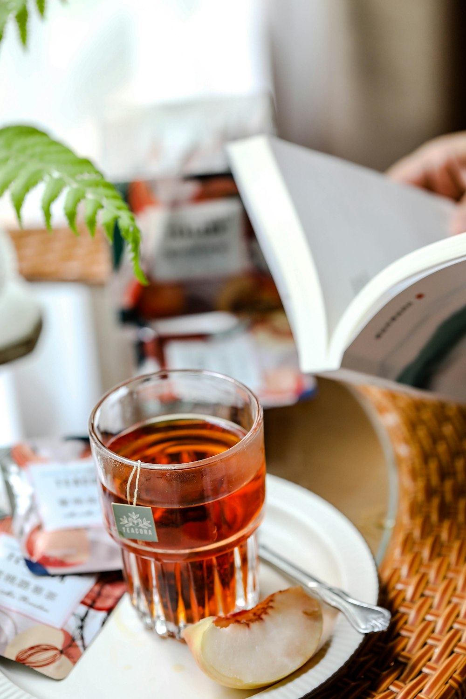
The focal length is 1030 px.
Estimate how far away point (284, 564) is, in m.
0.51
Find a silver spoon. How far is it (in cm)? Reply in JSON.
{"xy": [332, 595], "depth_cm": 47.4}
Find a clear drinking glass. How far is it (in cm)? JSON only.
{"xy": [181, 491], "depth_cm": 43.9}
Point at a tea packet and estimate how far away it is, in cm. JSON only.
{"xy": [230, 352], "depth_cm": 73.5}
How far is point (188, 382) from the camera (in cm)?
51.3
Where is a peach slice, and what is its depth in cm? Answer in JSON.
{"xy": [258, 640], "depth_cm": 44.4}
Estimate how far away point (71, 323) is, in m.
0.80
